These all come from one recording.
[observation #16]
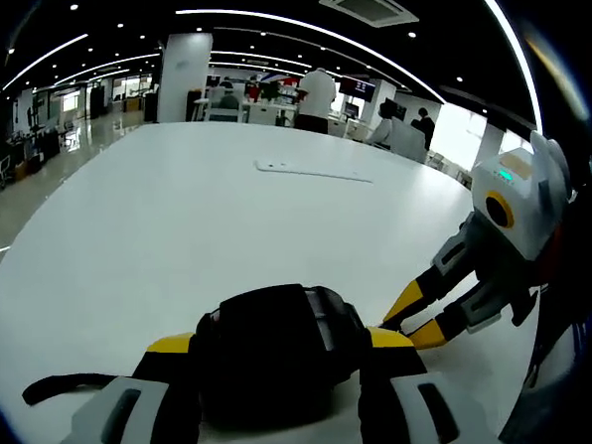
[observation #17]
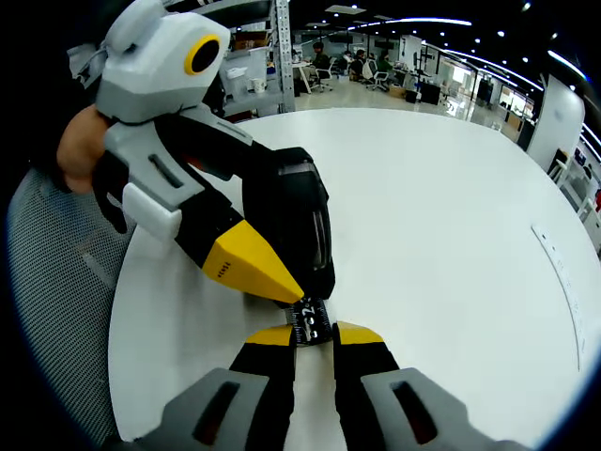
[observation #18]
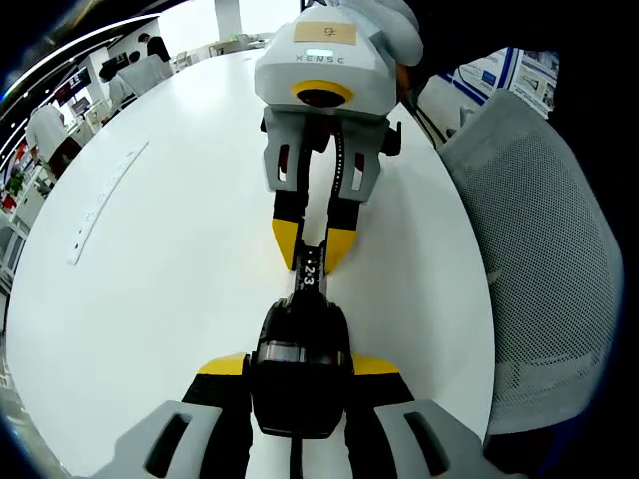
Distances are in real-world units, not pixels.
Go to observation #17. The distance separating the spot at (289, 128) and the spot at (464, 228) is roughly 0.33 metres.
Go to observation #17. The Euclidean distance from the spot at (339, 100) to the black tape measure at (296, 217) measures 3.68 metres.
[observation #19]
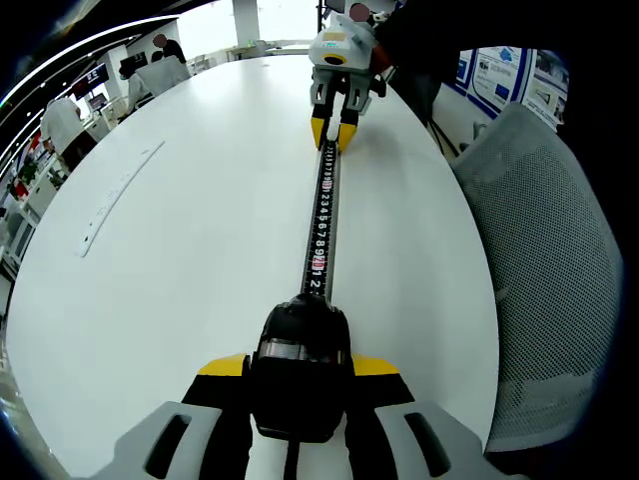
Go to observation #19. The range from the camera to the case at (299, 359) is 0.08 metres.
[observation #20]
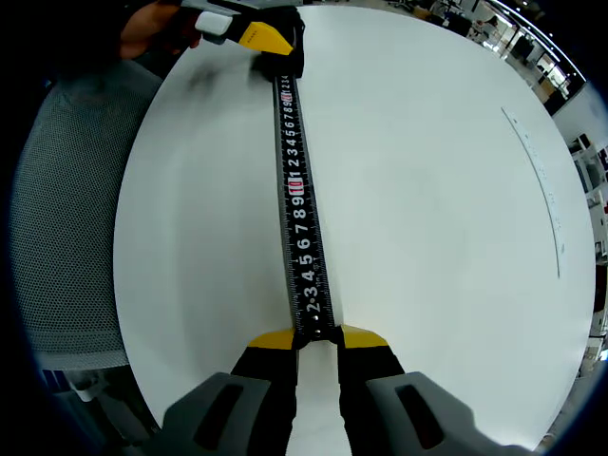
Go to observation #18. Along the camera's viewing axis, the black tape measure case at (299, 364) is 0.08 metres out.
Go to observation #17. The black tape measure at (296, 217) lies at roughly 0.10 metres from the camera.
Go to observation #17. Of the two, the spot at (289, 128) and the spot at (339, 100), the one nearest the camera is the spot at (289, 128).
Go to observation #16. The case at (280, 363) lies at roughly 0.06 metres from the camera.
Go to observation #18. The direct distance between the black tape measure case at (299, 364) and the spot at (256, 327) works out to 0.10 metres.
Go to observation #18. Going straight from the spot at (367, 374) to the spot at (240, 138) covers 0.34 metres.
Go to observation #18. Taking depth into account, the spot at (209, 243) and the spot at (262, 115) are 0.28 metres apart.
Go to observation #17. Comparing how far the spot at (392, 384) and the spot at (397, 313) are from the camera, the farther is the spot at (397, 313).
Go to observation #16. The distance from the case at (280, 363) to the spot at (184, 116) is 5.41 metres.
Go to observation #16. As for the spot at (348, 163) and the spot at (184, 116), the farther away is the spot at (184, 116).
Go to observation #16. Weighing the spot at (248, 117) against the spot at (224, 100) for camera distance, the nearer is the spot at (224, 100).
